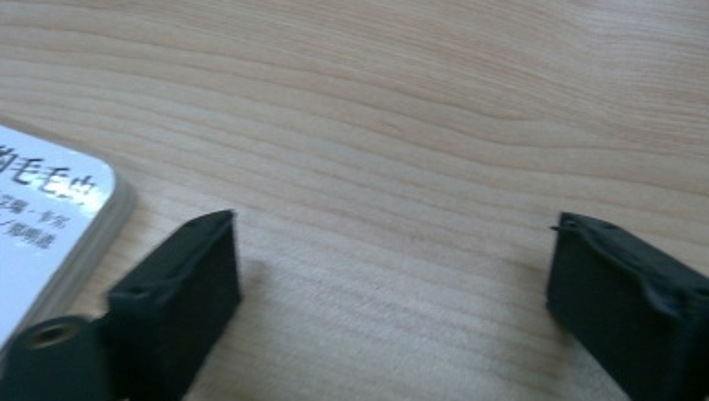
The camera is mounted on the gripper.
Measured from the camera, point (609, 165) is 118 mm away.
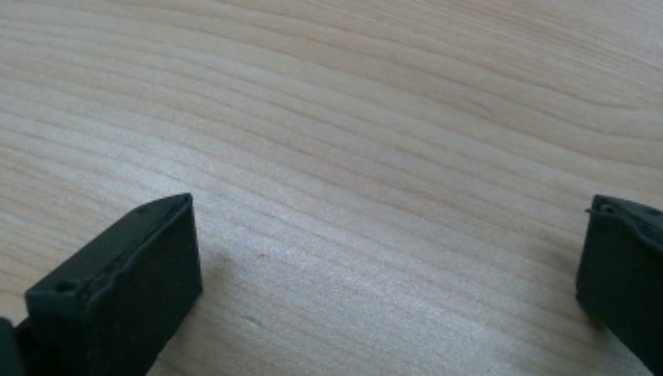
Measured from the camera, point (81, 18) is 143 mm away.
